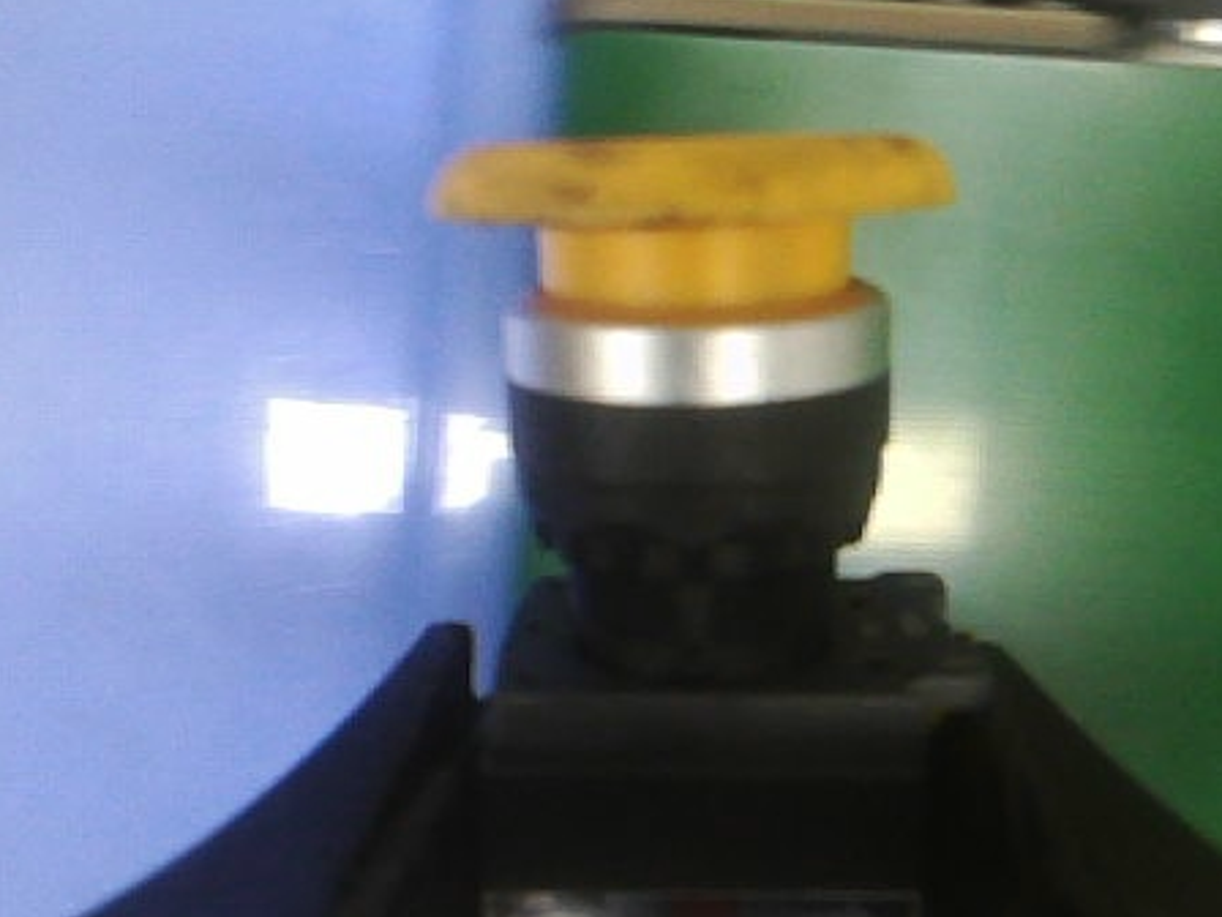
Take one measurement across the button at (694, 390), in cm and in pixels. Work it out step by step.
True size: about 4.1 cm
Edges: (694, 137), (694, 683)
Size in the image = 683 - 137 = 546 px
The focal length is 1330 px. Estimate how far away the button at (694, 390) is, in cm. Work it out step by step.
Depth = focal length * true size / size in the image = 1330 * 4.1 / 546 = 10.0 cm
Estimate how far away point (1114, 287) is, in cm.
19.6
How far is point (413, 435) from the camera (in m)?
0.26
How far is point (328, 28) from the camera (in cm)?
25.3
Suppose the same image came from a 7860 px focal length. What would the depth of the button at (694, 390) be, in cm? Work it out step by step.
Depth = focal length * true size / size in the image = 7860 * 4.1 / 546 = 59.0 cm
